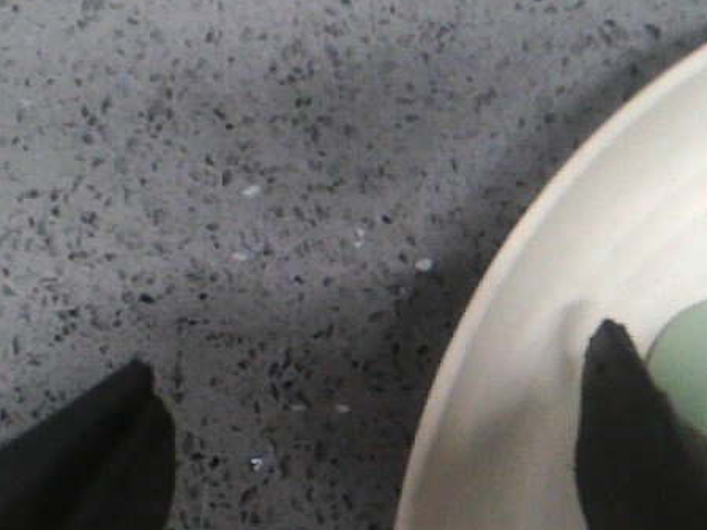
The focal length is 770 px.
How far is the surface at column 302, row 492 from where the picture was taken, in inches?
5.9 inches
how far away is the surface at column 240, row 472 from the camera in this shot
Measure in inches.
6.0 inches
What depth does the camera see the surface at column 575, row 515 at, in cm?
14.5 centimeters
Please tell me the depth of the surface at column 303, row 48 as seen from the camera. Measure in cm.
16.5 centimeters
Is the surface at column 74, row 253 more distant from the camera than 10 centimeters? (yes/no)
Yes
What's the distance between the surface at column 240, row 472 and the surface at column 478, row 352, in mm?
54 millimeters
